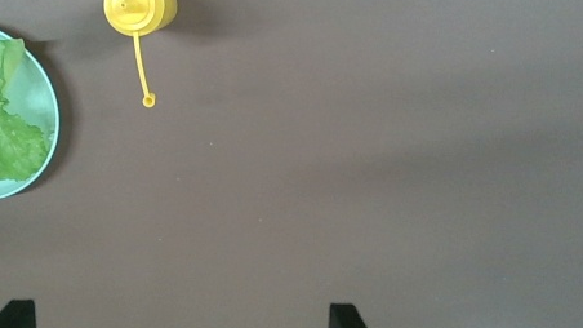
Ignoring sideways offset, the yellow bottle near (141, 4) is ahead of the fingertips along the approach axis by 9 in.
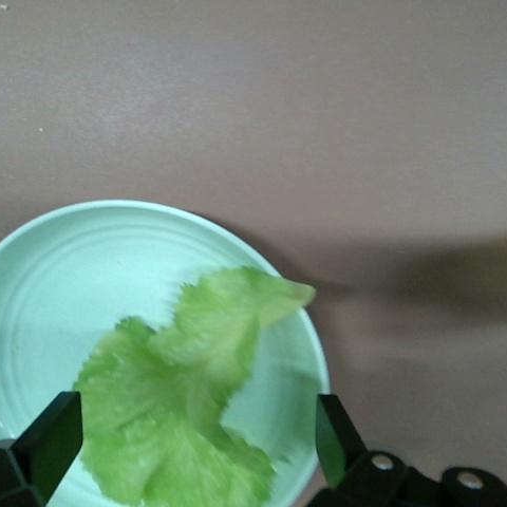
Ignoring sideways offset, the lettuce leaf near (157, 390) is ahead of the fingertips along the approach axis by 2 in.
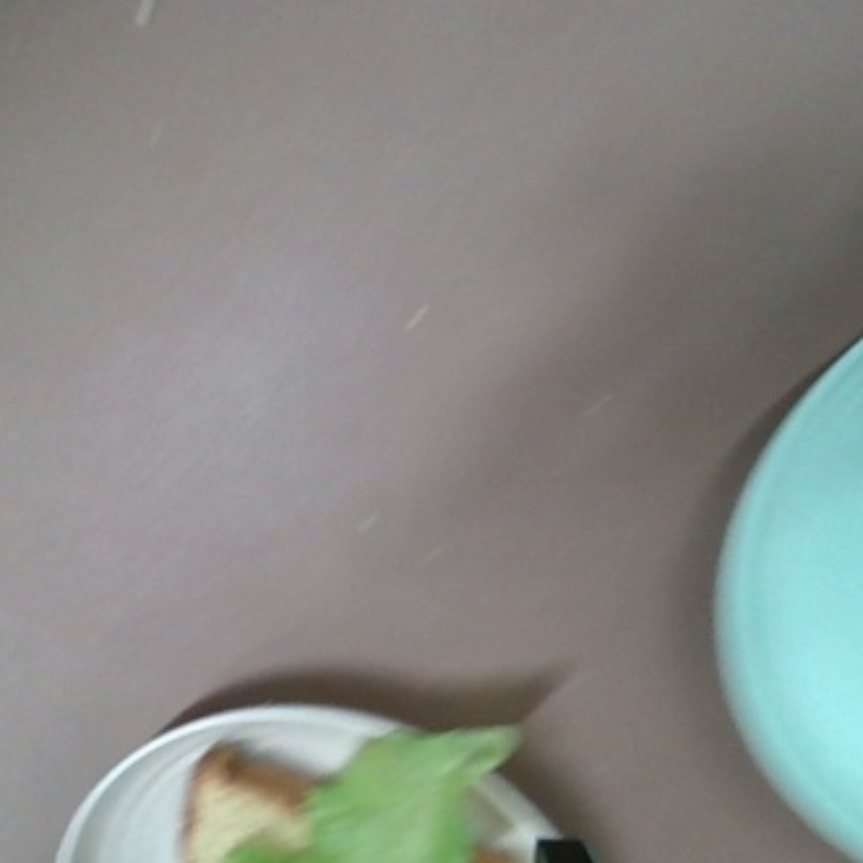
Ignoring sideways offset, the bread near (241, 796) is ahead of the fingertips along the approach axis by 7 in.
